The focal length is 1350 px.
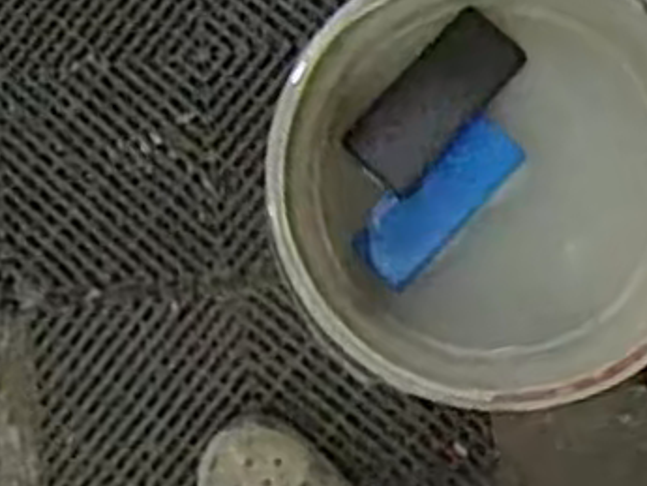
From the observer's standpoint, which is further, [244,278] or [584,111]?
[244,278]

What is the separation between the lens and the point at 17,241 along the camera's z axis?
48.68 inches

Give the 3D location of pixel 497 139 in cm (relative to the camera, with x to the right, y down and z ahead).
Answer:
(13.3, -8.0, 104.9)

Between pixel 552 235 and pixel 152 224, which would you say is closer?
pixel 552 235

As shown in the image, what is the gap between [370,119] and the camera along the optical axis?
1.040m

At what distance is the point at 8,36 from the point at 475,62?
0.462 meters

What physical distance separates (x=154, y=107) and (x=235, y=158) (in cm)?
9.1

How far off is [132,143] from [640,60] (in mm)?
468

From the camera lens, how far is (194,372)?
4.074 ft

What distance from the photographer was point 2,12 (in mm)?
1243

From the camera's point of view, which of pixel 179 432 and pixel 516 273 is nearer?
pixel 516 273

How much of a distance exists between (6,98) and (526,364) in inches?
21.80

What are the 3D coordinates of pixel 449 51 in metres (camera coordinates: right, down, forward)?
(0.096, -0.147, 1.043)

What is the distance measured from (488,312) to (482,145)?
129mm

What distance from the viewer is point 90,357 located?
124.7cm

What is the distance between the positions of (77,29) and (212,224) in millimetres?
223

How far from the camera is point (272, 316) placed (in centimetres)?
123.2

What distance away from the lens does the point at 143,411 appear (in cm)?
124.3

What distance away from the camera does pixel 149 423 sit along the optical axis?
4.071ft

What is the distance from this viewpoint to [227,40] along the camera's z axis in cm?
122.2

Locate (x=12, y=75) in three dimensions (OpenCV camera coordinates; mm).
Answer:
(-292, -157, 1244)
